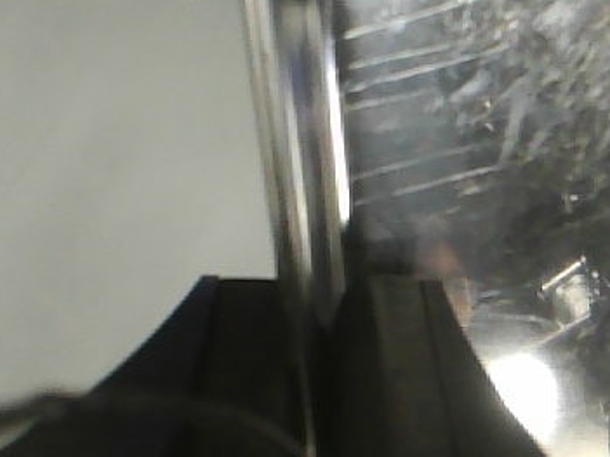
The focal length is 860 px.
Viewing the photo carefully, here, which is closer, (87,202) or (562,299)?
(562,299)

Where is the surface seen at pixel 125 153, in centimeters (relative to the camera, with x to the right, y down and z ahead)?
(-22.9, -9.6, 108.9)

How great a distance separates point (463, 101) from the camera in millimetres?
108

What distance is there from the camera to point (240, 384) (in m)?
0.090

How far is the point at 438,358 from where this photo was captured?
0.094m

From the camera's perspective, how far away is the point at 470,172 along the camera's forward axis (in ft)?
0.361

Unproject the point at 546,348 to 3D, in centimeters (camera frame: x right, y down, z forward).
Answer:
(3.5, 1.7, 12.8)

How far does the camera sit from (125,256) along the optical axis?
1.079 meters

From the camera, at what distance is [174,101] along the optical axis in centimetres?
112.4

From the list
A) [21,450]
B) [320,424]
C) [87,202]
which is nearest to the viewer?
[21,450]

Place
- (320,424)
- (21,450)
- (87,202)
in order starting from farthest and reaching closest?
(87,202), (320,424), (21,450)

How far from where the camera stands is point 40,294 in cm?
103.8

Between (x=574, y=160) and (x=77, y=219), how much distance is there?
0.950 metres

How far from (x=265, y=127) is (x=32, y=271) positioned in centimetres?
95.4

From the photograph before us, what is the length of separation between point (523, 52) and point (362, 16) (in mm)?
21

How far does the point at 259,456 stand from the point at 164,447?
1.2 centimetres

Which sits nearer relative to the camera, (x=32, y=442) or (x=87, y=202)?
(x=32, y=442)

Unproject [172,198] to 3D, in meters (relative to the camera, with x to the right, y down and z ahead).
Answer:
(-0.167, -0.038, 1.083)

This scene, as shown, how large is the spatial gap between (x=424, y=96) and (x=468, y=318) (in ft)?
0.131

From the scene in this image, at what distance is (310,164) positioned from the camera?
11.2 centimetres

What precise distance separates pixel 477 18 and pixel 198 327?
5.2 cm

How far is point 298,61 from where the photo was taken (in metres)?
0.112

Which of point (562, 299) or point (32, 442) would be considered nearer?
point (32, 442)
